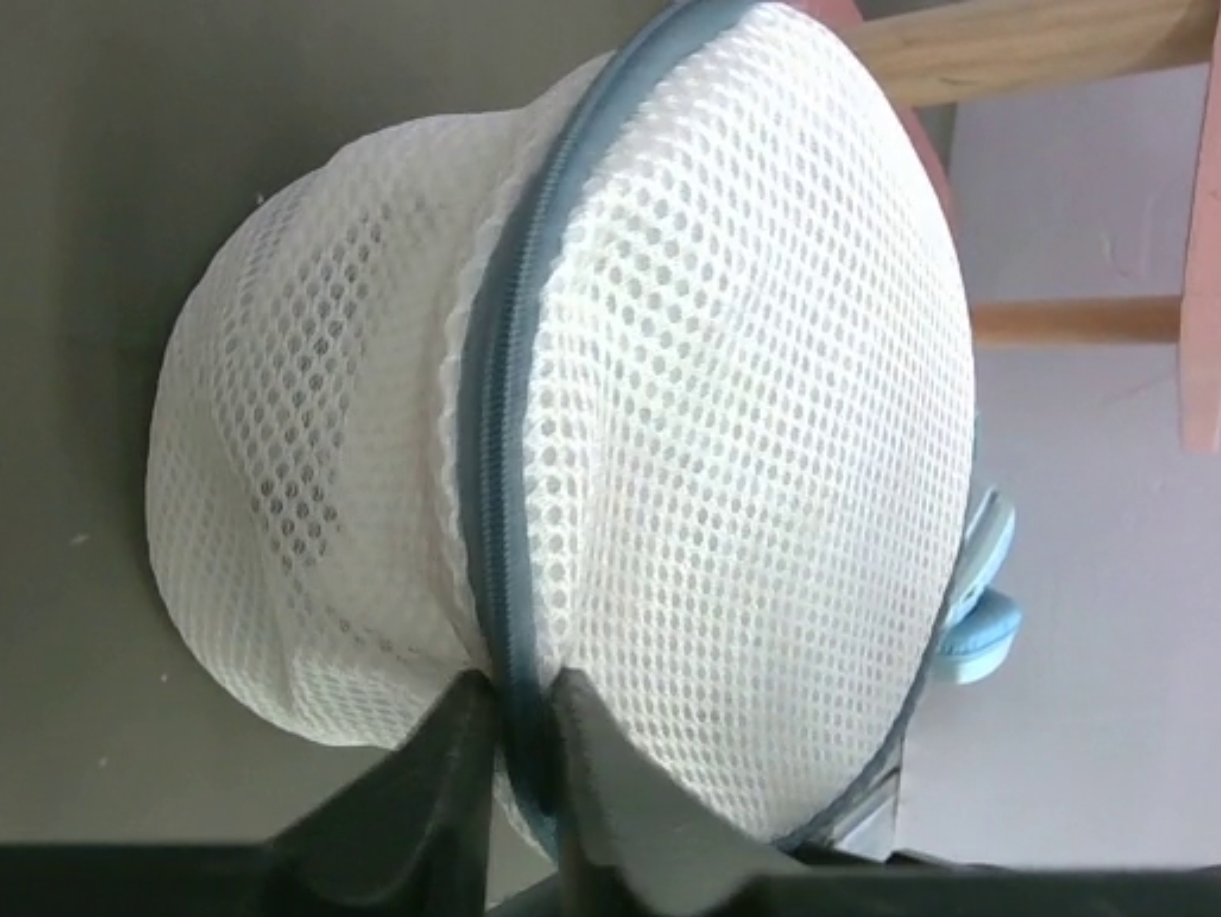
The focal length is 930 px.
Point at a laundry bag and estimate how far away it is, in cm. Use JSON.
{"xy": [583, 378], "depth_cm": 13.2}
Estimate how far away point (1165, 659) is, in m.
0.707
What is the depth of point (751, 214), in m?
0.154
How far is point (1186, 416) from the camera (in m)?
0.413
